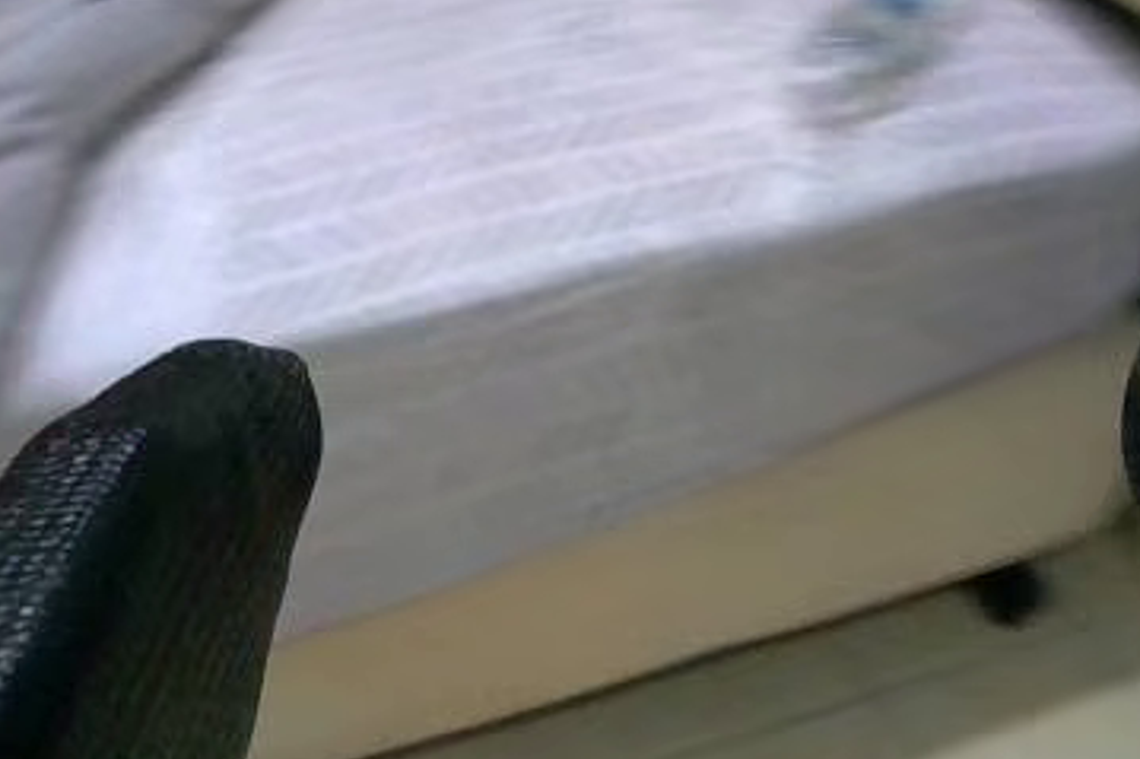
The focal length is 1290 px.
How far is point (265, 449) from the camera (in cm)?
9.2
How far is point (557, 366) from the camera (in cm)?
71.0
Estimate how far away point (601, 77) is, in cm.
82.6
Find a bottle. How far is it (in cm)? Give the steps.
Pixel: (887, 36)
Edges: (842, 5), (914, 81)
Size in the image = sqrt((914 - 842)**2 + (81 - 5)**2) = 105 px
Actual size ~ 6.8 cm
Distance = focal length * actual size / size in the image = 1290 * 6.8 / 105 = 83.5 cm
